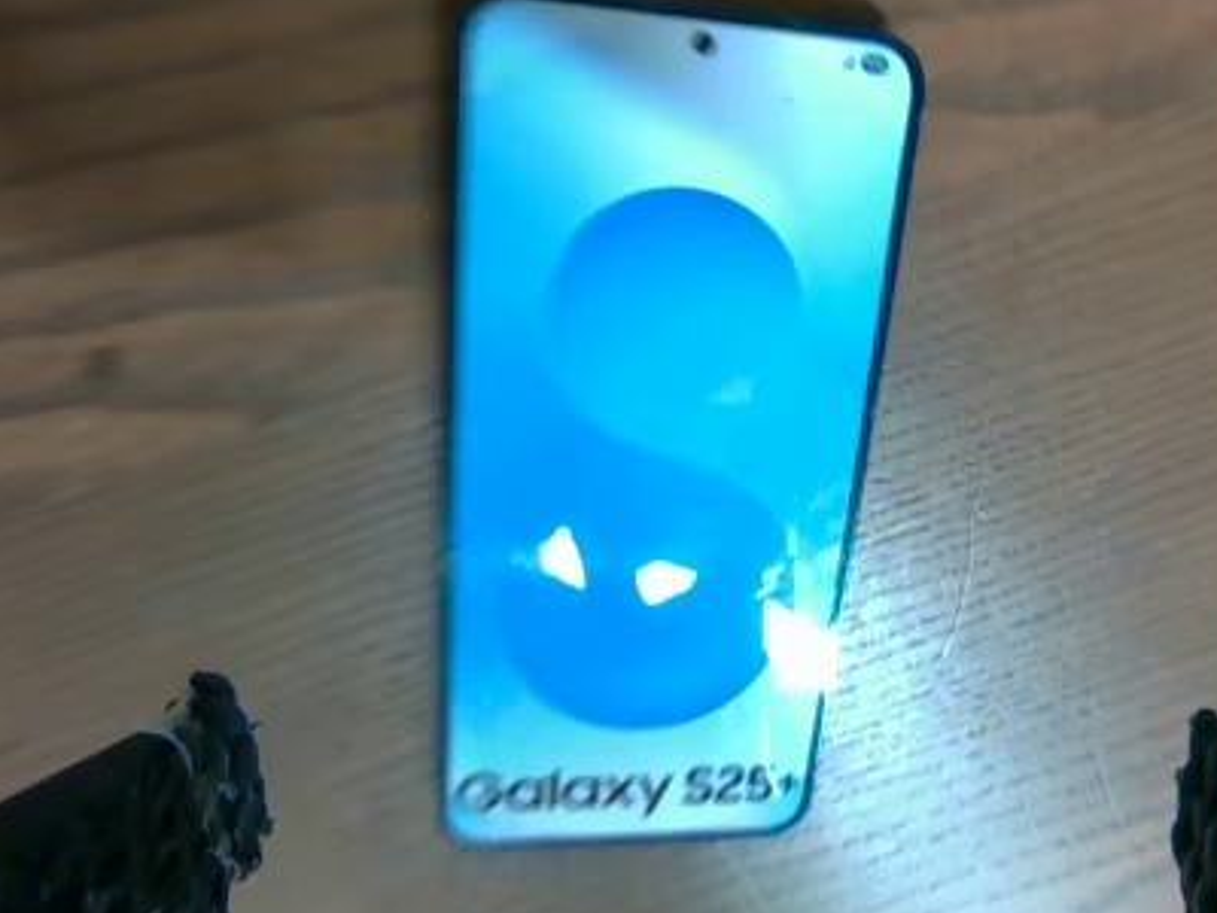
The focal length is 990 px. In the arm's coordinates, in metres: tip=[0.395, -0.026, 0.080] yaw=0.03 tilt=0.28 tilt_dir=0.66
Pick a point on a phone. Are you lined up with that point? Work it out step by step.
Phone: at (676, 412)
Going straight down, the gripper lands at: (618, 482)
Error right in the image ~ 0.010 m
Error up in the image ~ 0.012 m
Image right, in the arm's axes = (cos(yaw), sin(yaw)) = (cos(0.03), sin(0.03)) = (1.000, 0.030)
Image up, in the arm's axes = (-sin(yaw), cos(yaw)) = (-0.030, 1.000)
Move = error right * image right + error up * image up = 0.010 * (1.000, 0.030) + 0.012 * (-0.030, 1.000) = (0.010, 0.012) m
New position = tip + move = (0.395, -0.026) + (0.010, 0.012) = (0.405, -0.014) m
Distance to move = sqrt(0.010**2 + 0.012**2) = 0.016 m
Lined up (within 0.02 m)? 0.016 < 0.02, so yes
